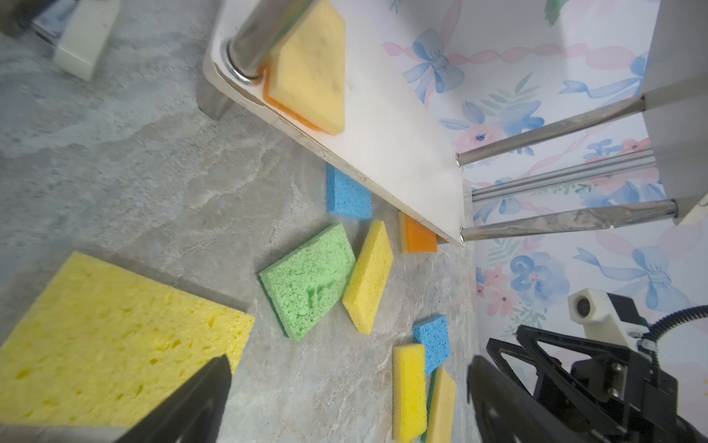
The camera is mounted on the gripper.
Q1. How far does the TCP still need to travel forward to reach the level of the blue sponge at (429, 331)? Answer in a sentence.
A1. The approach-axis offset between the TCP and the blue sponge at (429, 331) is 25.9 cm.

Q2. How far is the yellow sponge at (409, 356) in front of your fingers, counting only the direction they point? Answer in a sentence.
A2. The gripper's remaining advance to be level with the yellow sponge at (409, 356) is 19.4 cm.

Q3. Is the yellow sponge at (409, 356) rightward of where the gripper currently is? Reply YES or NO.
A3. YES

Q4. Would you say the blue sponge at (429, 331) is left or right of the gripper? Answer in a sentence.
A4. To grasp the blue sponge at (429, 331), the jaws have to slide right.

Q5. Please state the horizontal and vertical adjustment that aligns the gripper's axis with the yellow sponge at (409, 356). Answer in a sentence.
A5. The sideways and vertical offset from the gripper's axis to the yellow sponge at (409, 356) is 9.7 cm to the right and 24.7 cm down.

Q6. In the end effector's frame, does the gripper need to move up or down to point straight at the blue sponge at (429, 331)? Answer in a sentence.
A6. To aim directly at the blue sponge at (429, 331), the end effector must shift, in its own frame, down.

